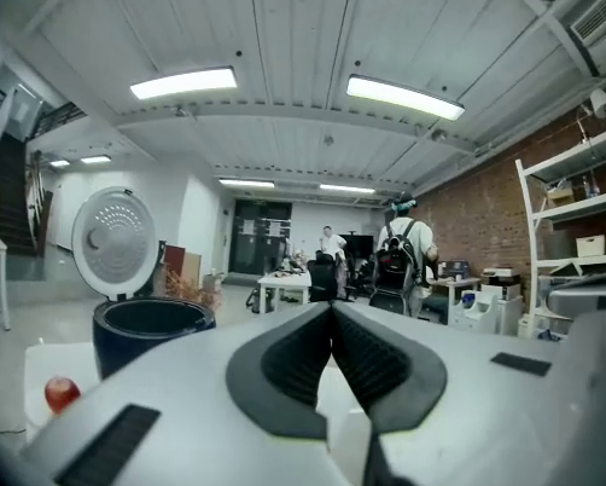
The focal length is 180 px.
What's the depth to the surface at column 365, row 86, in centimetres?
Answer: 111.9 cm
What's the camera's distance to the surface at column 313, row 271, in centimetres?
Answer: 270.2 cm
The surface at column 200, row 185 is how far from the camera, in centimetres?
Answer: 358.0 cm
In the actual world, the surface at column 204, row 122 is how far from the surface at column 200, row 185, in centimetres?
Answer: 159.0 cm
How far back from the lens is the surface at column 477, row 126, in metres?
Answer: 1.499 m
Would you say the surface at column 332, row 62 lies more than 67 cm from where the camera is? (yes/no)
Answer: yes
